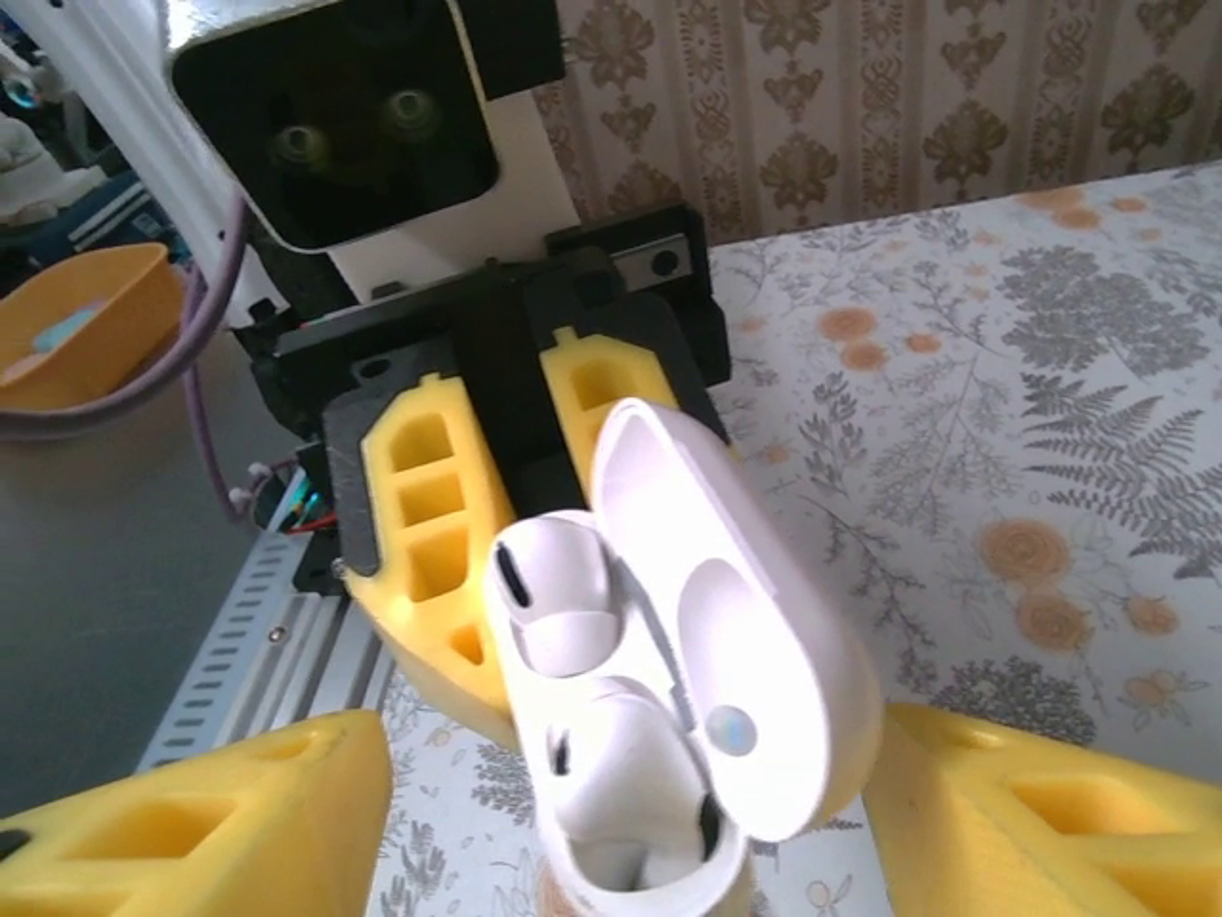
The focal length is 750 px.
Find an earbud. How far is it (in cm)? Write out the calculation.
Pixel: (548, 562)
Edge pixels: (539, 518), (574, 675)
Apparent size = √((574 − 539)² + (675 − 518)²) = 161 px
True size ≈ 2.0 cm
Distance = focal length × true size ÷ apparent size = 750 × 2.0 ÷ 161 = 9.3 cm
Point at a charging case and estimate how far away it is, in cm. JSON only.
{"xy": [760, 648], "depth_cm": 7.4}
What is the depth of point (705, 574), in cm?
8.3
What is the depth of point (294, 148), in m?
0.114
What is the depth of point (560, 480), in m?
0.169
